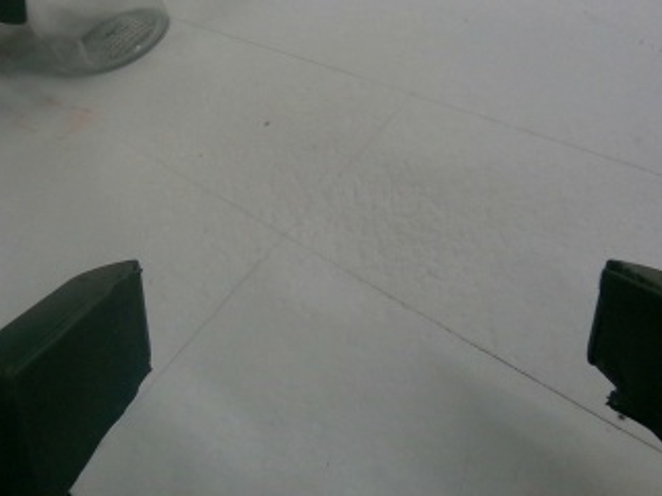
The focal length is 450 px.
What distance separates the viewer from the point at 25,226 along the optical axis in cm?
20.5

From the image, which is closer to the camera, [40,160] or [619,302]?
[619,302]

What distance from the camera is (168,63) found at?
25.8 centimetres

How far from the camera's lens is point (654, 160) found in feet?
0.551

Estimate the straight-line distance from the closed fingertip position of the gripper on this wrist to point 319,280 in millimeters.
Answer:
52

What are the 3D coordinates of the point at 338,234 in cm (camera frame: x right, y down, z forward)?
(0.3, -0.5, 17.2)

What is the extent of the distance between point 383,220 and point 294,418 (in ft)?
0.258

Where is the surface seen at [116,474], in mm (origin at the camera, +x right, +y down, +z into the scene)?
(-67, 71, 139)

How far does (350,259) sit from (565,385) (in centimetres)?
7.9

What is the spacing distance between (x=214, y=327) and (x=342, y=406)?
2.13 inches

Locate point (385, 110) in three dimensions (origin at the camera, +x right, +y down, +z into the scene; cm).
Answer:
(2.5, -6.3, 20.5)

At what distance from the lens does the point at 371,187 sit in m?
0.182

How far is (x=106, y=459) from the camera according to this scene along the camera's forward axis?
0.142m

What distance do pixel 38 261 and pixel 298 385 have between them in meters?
0.132

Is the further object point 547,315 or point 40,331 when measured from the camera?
point 547,315

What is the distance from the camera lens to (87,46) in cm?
28.6

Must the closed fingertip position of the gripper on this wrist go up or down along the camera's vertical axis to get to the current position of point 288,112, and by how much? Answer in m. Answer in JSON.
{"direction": "up", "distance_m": 0.074}

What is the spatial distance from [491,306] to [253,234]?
93 mm

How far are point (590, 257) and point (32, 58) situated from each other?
33.8 cm

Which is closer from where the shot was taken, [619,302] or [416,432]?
[619,302]

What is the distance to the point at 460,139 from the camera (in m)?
0.188

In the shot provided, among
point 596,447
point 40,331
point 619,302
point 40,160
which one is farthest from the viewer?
point 40,160

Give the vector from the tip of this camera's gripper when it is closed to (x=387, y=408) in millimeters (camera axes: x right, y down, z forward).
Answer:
(10, 40, 23)

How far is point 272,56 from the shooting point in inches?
9.57

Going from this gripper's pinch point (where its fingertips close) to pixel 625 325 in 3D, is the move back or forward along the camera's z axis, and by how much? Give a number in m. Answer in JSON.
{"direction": "back", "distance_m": 0.030}

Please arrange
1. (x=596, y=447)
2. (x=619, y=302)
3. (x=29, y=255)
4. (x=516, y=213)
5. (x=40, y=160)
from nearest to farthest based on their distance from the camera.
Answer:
1. (x=619, y=302)
2. (x=596, y=447)
3. (x=516, y=213)
4. (x=29, y=255)
5. (x=40, y=160)

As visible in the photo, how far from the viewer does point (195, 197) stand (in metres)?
0.196
